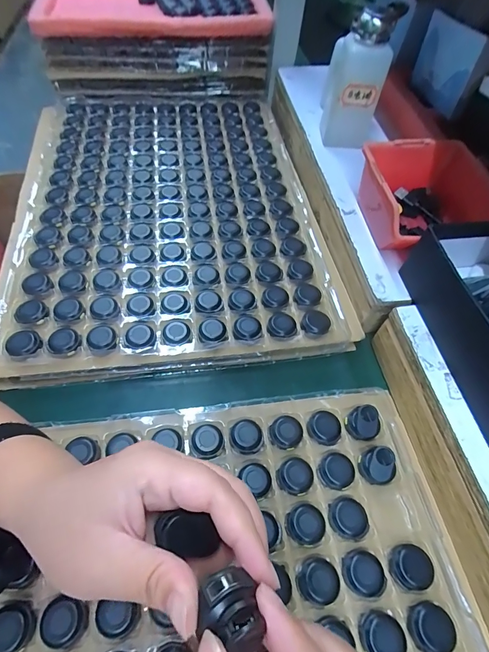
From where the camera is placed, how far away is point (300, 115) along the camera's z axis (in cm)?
51.1

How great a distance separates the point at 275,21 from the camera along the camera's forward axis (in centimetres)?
54.2

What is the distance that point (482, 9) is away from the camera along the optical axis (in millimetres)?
430

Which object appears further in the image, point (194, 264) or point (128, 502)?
point (194, 264)

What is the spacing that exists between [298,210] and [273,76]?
30.5cm

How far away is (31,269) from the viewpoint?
0.371 metres

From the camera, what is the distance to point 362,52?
39.6 cm

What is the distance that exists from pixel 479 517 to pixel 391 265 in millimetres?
231

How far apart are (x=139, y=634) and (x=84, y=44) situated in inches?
29.95

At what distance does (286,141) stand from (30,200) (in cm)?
38.1

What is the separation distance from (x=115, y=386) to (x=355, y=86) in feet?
1.409

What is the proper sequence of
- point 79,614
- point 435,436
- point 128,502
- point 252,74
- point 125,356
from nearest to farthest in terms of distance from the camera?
point 128,502
point 79,614
point 435,436
point 125,356
point 252,74

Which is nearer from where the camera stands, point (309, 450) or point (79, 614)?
point (79, 614)

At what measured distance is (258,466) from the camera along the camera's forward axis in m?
0.293

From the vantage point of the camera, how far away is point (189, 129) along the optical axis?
55.0cm

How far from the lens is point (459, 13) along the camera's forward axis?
425 mm

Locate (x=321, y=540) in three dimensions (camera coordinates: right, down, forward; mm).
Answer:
(60, 170, 266)

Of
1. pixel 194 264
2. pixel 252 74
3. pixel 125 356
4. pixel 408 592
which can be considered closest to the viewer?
pixel 408 592

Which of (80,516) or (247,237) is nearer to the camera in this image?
(80,516)

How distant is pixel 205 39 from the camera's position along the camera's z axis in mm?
565

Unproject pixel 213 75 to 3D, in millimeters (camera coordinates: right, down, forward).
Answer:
(-57, -436, 615)

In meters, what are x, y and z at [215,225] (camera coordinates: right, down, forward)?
(-0.037, -0.125, 0.433)

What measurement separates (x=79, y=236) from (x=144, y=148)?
0.200 m
